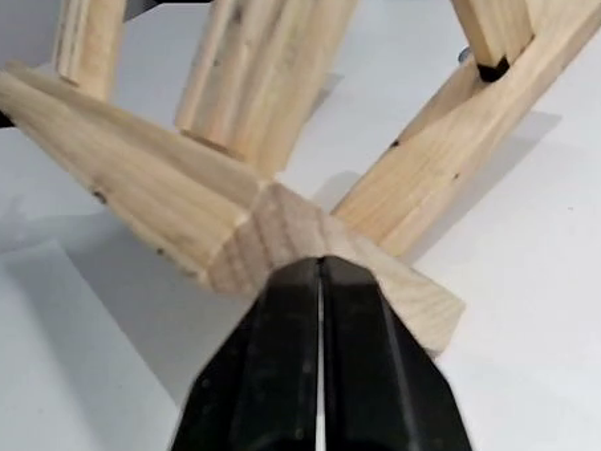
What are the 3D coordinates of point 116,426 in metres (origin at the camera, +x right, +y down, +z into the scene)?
(-0.088, 0.096, 0.188)

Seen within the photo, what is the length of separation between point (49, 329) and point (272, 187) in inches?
8.65

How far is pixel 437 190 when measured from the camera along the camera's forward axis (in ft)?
0.55

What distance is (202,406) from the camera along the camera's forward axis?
0.201 feet

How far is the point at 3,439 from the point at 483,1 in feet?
0.96

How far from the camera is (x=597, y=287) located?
180mm

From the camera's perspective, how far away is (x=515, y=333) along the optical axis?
173 millimetres

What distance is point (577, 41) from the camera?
0.18 metres

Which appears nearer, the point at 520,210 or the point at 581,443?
the point at 581,443

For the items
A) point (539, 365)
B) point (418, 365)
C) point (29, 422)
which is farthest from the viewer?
point (29, 422)

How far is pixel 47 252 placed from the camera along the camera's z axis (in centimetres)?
31.5

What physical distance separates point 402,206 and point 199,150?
8.8 cm

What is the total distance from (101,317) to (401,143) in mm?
202

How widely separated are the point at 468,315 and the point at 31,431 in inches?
8.82

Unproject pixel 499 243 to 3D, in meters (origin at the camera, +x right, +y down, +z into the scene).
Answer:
(0.106, 0.010, 0.212)

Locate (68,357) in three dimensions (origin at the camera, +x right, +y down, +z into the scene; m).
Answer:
(-0.133, 0.076, 0.229)

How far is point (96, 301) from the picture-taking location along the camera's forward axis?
258mm

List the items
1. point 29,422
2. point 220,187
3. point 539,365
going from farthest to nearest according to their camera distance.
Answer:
point 29,422 → point 539,365 → point 220,187

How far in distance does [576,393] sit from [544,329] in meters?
0.03

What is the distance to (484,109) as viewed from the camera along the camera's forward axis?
0.18m

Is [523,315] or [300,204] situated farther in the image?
[523,315]

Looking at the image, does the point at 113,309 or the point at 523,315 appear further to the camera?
the point at 113,309

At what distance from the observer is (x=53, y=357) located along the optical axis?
0.23 meters
